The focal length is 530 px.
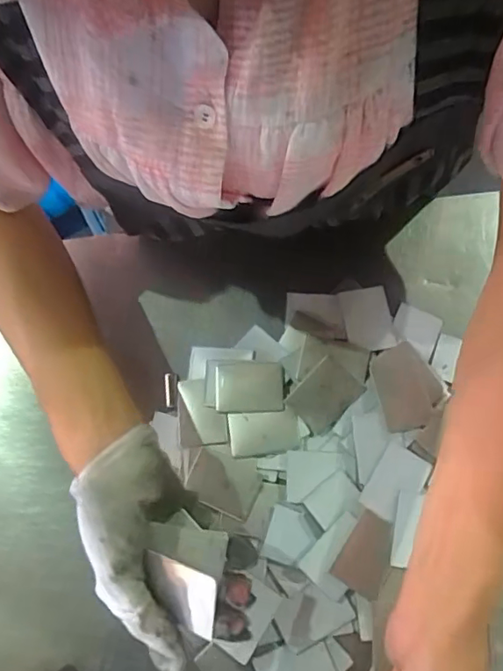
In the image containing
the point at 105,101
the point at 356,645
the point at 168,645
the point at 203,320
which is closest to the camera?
the point at 105,101

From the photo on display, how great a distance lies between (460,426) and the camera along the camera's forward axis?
0.280 m

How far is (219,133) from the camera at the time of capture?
0.241m

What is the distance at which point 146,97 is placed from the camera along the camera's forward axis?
0.236 m

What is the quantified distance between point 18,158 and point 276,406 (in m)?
0.227

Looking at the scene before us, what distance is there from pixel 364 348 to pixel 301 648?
204mm

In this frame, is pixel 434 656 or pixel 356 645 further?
pixel 356 645

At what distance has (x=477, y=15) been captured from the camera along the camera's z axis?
20.8cm

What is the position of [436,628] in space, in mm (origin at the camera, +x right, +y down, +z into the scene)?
(86, 137, 250)

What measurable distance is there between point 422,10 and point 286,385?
0.242 meters

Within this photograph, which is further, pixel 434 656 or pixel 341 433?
pixel 341 433

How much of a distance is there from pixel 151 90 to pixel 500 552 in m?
0.266

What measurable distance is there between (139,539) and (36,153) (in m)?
0.224

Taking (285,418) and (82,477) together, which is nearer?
(82,477)

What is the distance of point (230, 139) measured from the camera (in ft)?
0.803

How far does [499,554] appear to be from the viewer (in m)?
0.252

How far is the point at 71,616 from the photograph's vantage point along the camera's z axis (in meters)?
0.377

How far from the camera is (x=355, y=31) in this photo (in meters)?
0.212

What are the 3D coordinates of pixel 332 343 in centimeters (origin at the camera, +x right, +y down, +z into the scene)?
(5.9, 0.6, 39.1)

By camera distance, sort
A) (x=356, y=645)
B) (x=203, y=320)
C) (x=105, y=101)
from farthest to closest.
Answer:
1. (x=203, y=320)
2. (x=356, y=645)
3. (x=105, y=101)

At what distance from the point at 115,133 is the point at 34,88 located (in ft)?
0.188

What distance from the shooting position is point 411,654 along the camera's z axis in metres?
0.255

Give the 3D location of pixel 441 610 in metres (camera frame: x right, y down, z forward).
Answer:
(0.089, 0.130, 0.252)
